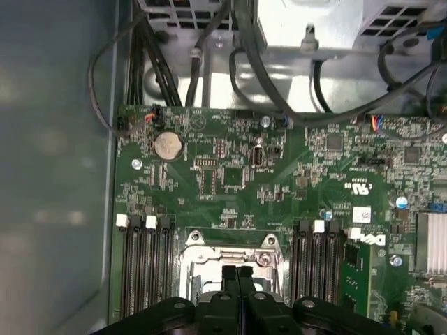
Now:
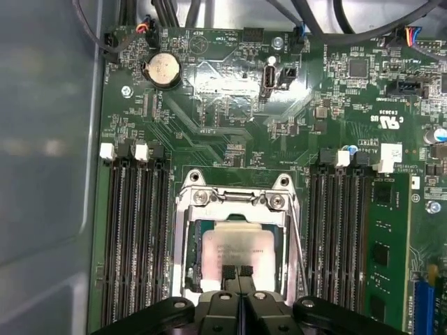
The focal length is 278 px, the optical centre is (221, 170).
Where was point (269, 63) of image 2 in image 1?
[258, 144]
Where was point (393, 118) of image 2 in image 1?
[363, 185]
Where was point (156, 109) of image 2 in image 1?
[161, 179]
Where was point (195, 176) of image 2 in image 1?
[196, 236]
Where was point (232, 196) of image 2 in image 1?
[227, 254]
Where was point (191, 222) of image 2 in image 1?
[193, 278]
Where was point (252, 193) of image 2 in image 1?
[244, 252]
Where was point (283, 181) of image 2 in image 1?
[270, 240]
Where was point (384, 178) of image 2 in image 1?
[352, 243]
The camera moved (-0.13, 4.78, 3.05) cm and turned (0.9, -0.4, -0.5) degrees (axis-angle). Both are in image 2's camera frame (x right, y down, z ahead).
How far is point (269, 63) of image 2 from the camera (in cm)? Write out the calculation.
Match in image 1: (258, 144)
Lens distortion: small
Corrected for the turn = (258, 144) rotated by (-0.9, 0.4, 0.5) degrees = (260, 149)
Disparity in y = 149 − 63 = 86 px
Pixels from centre = 149 − 170 = -21 px
Depth = (focal length × move down − pixels from centre × move ahead) / disparity = (278 × 4.78 − (-21) × 3.05) / 86 = (1328.84 − (-64.05)) / 86 = 1392.89 / 86 = 16.2 cm
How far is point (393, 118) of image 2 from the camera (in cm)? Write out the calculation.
Match in image 1: (363, 185)
Lens distortion: small
Corrected for the turn = (363, 185) rotated by (-0.9, 0.4, 0.5) degrees = (365, 191)
Disparity in y = 191 − 118 = 73 px
Pixels from centre = 191 − 170 = 21 px
Depth = (focal length × move down − pixels from centre × move ahead) / disparity = (278 × 4.78 − 21 × 3.05) / 73 = (1328.84 − 64.05) / 73 = 1264.79 / 73 = 17.3 cm
